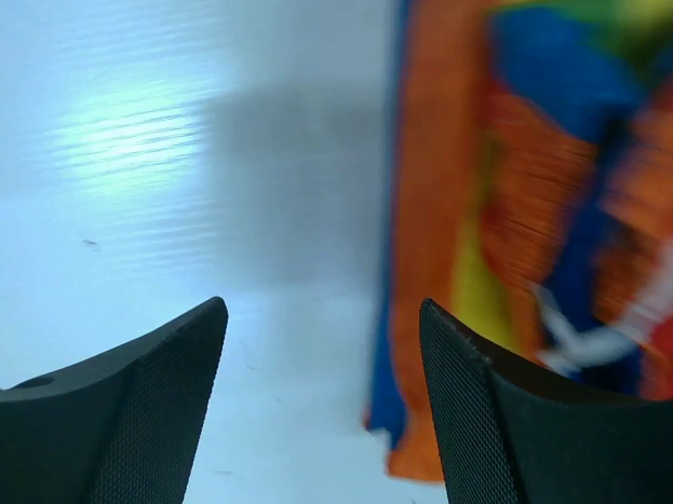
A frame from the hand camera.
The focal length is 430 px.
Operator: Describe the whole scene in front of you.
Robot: A pale, smooth surface fills the left and middle of the view, with a bright striped reflection near the top left. On the right lies a blurry, crumpled piece of fabric in orange, blue, yellow and red, with a white strip on it. Your two black gripper fingers reach in from the bottom.
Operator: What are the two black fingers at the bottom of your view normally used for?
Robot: They are used for gripping and holding objects.
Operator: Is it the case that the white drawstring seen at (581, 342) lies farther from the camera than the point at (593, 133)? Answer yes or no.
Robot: Yes
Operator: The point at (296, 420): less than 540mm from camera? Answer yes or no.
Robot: Yes
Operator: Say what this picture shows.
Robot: It shows two black gripper fingers over a pale, shiny surface, with a blurry multicoloured piece of fabric on the right.
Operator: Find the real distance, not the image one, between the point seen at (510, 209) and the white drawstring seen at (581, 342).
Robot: Approx. 66mm
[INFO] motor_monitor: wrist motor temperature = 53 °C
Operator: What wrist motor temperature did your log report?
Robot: The log reported a wrist motor temperature of 53 °C.
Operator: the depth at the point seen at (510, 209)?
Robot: Approx. 188mm
